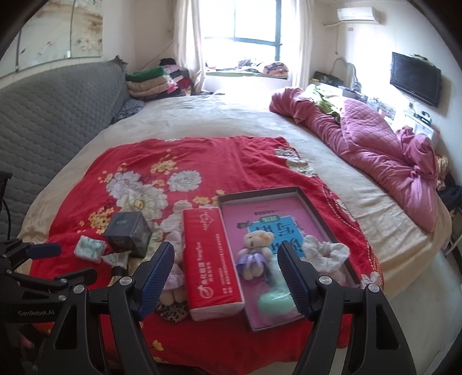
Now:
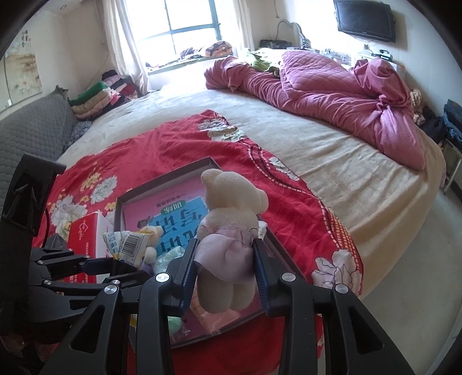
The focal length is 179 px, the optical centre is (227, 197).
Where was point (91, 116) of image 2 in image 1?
[144, 97]
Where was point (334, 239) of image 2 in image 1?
[372, 264]
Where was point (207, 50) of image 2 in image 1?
[265, 67]
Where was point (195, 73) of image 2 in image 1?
[251, 87]
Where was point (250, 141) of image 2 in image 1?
[320, 180]
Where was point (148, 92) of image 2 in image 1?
[201, 91]
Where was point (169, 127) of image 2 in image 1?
[246, 141]
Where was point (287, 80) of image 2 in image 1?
[347, 130]
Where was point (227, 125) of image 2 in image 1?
[298, 158]
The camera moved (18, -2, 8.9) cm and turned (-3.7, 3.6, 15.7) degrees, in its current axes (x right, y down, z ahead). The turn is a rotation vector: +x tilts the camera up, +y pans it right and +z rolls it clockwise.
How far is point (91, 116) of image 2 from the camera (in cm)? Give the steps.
Same point in image 1: (144, 97)
Lens distortion: too large to triangulate
Depth by eye ≈ 131.3 cm
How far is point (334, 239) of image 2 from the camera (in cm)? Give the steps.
Same point in image 1: (372, 264)
Lens distortion: too large to triangulate
Depth by eye ≈ 22.2 cm
